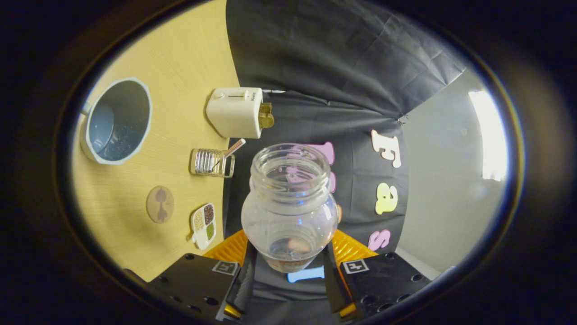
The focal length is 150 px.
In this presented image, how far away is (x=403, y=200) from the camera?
93.9cm

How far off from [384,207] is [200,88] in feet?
4.07

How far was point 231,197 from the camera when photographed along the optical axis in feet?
2.41

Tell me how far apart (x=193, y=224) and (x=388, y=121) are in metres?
1.52

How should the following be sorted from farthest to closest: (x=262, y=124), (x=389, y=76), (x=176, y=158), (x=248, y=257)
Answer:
(x=389, y=76)
(x=262, y=124)
(x=176, y=158)
(x=248, y=257)

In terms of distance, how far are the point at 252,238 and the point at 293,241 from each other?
0.092 feet

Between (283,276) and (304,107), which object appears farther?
(304,107)

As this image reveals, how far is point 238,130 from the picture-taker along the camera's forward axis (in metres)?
0.47

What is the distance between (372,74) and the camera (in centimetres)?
63.8

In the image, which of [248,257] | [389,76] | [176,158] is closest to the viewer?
[248,257]

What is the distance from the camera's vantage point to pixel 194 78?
0.842ft

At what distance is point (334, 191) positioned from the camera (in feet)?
2.74

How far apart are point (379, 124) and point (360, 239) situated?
1.03m

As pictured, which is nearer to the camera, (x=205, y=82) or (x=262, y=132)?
(x=205, y=82)

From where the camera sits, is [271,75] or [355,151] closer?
[271,75]

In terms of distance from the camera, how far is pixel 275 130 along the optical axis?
2.865 ft

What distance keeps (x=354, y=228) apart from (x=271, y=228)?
36.33 inches

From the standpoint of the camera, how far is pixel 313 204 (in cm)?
7.6

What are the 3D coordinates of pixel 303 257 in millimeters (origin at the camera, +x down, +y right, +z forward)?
(71, 8, 84)

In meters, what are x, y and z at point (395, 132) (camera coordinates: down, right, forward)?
(-0.364, 0.936, 1.062)

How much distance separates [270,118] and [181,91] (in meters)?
0.31

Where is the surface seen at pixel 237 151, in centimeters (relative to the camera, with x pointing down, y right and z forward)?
(-10.9, -30.9, 80.3)

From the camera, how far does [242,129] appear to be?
46.9cm
